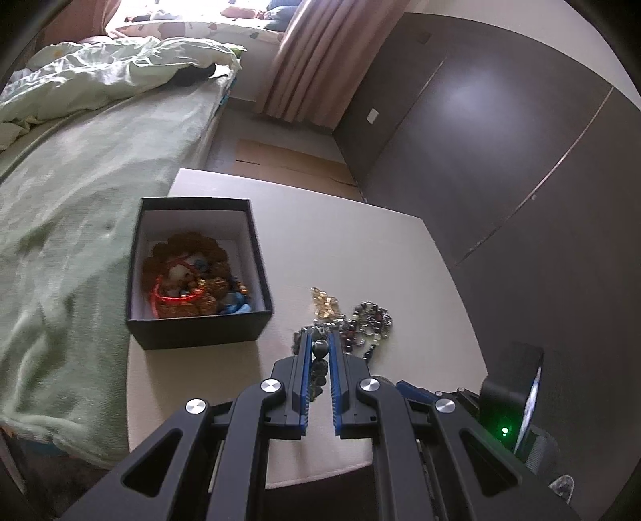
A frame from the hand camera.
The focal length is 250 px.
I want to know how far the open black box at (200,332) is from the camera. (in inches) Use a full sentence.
The distance from the camera to the open black box at (200,332) is 6.2 in.
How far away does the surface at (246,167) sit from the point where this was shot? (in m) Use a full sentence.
Measured from the camera, the surface at (246,167) is 1.072 m away.
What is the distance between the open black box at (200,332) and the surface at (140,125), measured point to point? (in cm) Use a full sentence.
The estimated distance from the surface at (140,125) to the open black box at (200,332) is 43.6 cm.
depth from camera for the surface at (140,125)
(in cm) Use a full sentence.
The surface at (140,125) appears at a camera distance of 30.6 cm.
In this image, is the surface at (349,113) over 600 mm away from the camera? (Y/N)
Y
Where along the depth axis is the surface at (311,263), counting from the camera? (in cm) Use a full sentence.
Along the camera's viewing axis, the surface at (311,263) is 28.9 cm out.
